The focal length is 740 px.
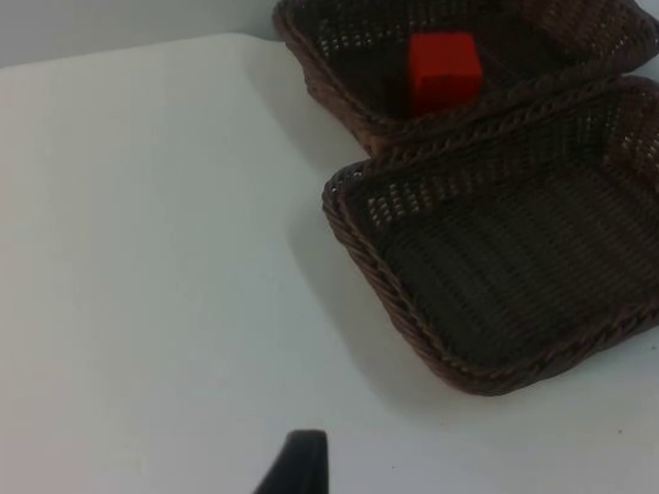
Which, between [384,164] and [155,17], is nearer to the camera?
[384,164]

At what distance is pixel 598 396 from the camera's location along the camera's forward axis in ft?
1.553

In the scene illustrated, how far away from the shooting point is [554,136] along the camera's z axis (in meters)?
0.568

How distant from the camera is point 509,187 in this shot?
1.870ft

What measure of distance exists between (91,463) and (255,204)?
22.6cm

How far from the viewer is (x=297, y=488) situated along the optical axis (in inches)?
3.62

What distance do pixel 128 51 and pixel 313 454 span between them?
650mm

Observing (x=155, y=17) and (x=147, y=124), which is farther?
(x=155, y=17)

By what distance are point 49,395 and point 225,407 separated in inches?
4.27

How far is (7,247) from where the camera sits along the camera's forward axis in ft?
1.775

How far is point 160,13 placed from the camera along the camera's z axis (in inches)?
26.65

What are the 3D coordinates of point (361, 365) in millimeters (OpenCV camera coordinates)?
(21, 78, 484)

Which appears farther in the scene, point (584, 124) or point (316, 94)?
point (316, 94)

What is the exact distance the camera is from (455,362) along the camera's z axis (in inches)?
16.25

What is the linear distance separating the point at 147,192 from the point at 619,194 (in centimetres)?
36.3

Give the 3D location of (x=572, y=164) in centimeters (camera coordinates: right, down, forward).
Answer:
(19.2, -6.5, 58.9)

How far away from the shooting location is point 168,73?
2.213 ft
